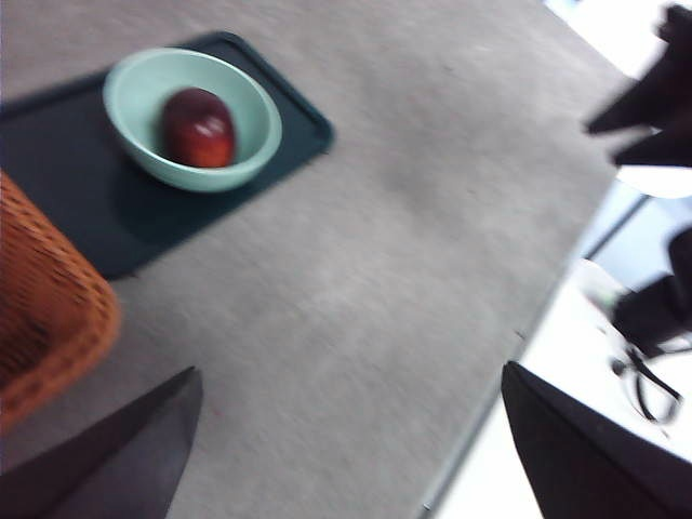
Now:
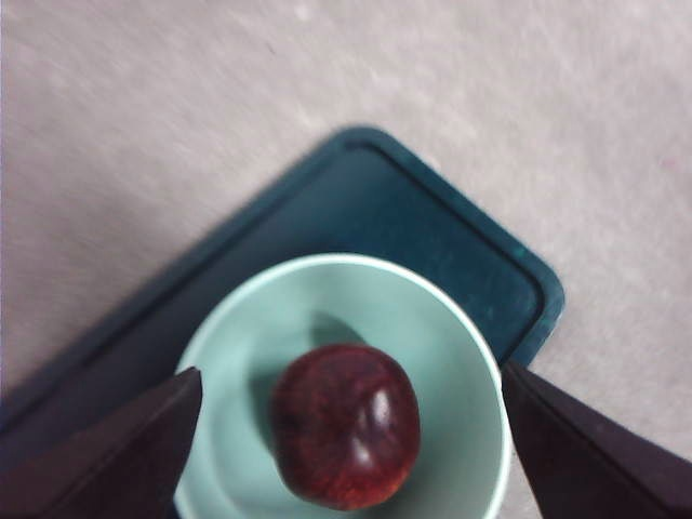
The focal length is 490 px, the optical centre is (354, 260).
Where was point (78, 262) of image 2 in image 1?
[43, 59]
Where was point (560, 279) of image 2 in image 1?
[336, 132]
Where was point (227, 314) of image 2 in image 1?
[140, 64]
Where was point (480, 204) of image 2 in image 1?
[295, 89]
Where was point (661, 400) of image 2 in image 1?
[381, 193]
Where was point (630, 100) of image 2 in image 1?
[394, 63]
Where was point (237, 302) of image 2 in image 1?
[146, 61]
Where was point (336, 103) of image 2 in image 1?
[214, 22]
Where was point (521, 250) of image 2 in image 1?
[314, 111]
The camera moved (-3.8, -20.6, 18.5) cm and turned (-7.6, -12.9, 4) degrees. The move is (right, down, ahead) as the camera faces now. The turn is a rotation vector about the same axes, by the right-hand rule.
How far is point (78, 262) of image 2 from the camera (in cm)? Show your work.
Same point in image 1: (43, 59)
Lens distortion: small
With the camera's turn undone = (43, 59) rotated by (7.6, 12.9, -4) degrees = (153, 24)
Disparity in y = 24 - 262 = -238 px
Pixels from centre = 24 - 260 = -236 px
Depth = (focal length * move down - pixels from centre * move ahead) / disparity = (490 * (-20.6) - (-236) * 18.5) / (-238) = (-10094 - (-4366)) / (-238) = -5728 / (-238) = 24.1 cm
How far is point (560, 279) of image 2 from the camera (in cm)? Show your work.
Same point in image 1: (336, 132)
Lens distortion: small
With the camera's turn undone = (336, 132) rotated by (7.6, 12.9, -4) degrees = (437, 54)
Disparity in y = 54 - 279 = -225 px
Pixels from centre = 54 - 260 = -206 px
Depth = (focal length * move down - pixels from centre * move ahead) / disparity = (490 * (-20.6) - (-206) * 18.5) / (-225) = (-10094 - (-3811)) / (-225) = -6283 / (-225) = 27.9 cm
